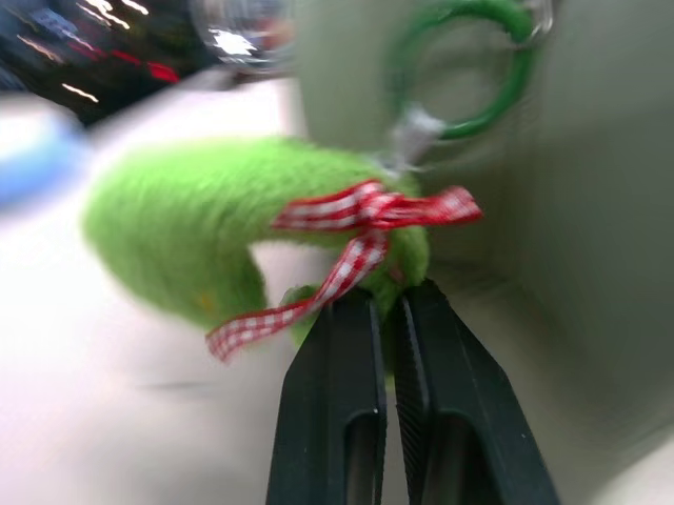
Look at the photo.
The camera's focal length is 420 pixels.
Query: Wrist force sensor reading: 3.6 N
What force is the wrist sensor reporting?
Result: The wrist sensor is reporting a force of 3.6 N.
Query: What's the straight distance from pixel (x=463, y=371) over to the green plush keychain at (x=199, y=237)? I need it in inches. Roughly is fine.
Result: ~2 inches
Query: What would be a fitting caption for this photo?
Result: A black gripper closes on a fuzzy green plush keychain decorated with a red-and-white checked ribbon.
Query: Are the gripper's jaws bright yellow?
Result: No, the gripper's jaws are black.
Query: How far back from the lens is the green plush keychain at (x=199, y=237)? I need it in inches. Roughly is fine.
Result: ~3 inches
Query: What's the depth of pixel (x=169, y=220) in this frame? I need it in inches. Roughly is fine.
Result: ~3 inches
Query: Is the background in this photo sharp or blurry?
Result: The background is blurry, with streaked lights in the upper left corner.
